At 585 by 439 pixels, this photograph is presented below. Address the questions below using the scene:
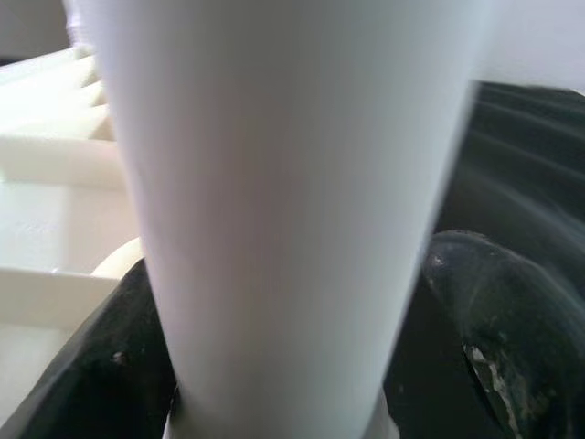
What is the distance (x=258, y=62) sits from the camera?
0.041m

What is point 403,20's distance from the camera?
43 millimetres

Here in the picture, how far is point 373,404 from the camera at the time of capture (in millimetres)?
60

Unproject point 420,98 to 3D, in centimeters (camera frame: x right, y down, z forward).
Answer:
(1.8, -1.6, 5.1)

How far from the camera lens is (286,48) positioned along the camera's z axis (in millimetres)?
40

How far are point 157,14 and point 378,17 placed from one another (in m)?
0.025

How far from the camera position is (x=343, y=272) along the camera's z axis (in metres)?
0.053

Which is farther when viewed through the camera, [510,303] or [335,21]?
[510,303]

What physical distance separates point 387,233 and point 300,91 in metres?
0.024

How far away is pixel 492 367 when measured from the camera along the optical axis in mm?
60

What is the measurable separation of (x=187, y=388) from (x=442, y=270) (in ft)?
0.169

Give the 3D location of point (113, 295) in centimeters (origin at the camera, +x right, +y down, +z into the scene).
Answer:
(-3.1, 1.4, 6.4)

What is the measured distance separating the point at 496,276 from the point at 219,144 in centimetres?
5.4

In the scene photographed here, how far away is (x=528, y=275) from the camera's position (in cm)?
6.7

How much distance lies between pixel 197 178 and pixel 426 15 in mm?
37

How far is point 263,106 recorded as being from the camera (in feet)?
0.141

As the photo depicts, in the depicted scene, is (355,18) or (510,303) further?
(510,303)

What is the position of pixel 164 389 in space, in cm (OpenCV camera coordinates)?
(-2.1, 2.9, 6.0)

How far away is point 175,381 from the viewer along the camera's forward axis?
63mm
